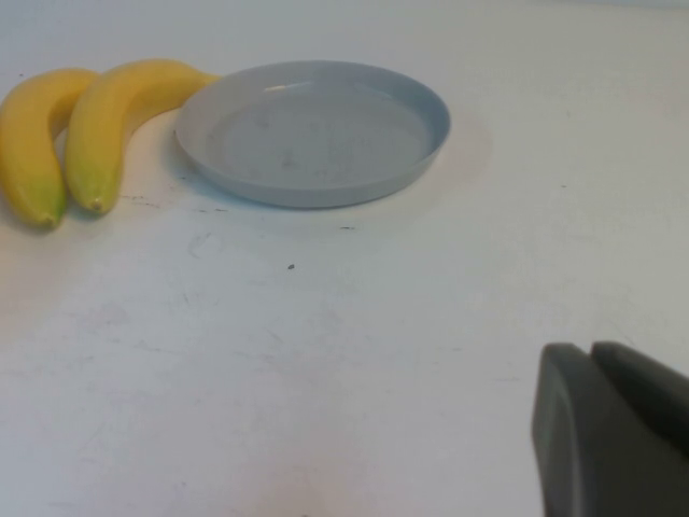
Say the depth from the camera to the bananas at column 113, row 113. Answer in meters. about 0.420 meters
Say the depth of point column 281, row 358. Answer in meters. about 0.311 meters
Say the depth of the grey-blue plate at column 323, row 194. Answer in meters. about 0.396 meters
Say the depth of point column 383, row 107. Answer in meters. about 0.493 meters
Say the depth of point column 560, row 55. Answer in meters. about 0.590 meters
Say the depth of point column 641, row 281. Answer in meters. about 0.355 meters
